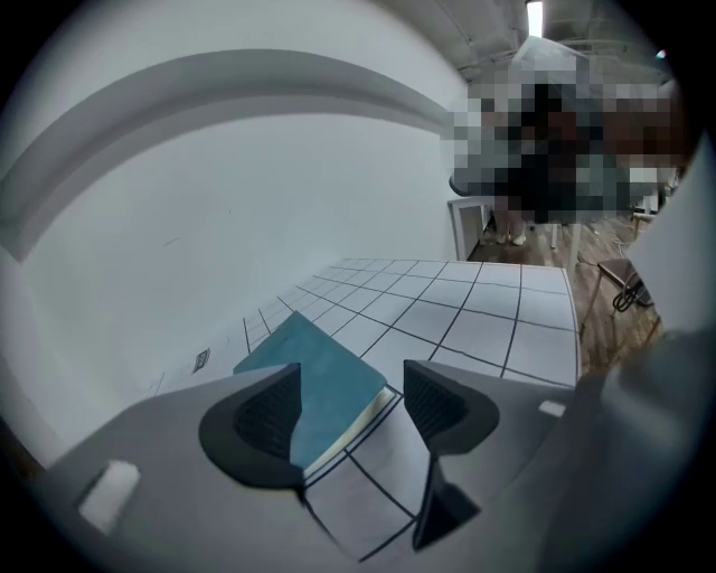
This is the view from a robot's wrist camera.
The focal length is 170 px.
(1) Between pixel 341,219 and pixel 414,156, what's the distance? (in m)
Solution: 0.693 m.
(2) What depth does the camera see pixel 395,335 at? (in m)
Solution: 0.203 m.
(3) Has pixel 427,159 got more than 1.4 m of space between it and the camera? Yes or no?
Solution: No.
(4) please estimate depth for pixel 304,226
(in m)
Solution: 0.514 m.
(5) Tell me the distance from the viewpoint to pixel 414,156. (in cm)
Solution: 82.9 cm.
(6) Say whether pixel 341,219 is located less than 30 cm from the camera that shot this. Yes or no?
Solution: No.
